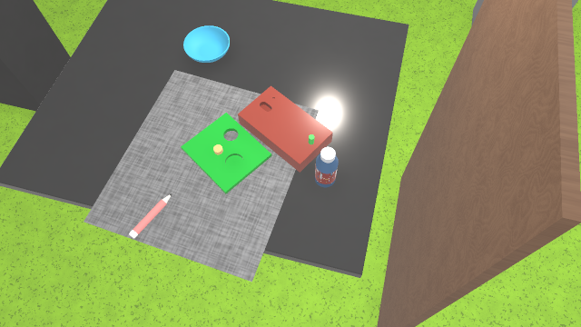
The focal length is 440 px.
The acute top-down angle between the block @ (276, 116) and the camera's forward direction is 46°.
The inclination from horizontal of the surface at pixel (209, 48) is 0°.
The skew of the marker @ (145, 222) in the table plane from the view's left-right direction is 53°.
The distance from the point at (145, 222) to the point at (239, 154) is 10 inches.
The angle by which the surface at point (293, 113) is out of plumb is 90°.
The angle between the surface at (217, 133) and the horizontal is 0°.
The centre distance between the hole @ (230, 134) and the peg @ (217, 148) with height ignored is 2 inches.
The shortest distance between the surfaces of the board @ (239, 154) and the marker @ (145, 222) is 3 inches.
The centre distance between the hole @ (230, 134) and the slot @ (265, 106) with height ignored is 4 inches.
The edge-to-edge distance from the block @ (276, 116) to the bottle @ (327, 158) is 1 inch.
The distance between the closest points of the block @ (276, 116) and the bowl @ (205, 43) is 6 inches.
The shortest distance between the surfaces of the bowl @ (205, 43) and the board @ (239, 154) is 6 inches.
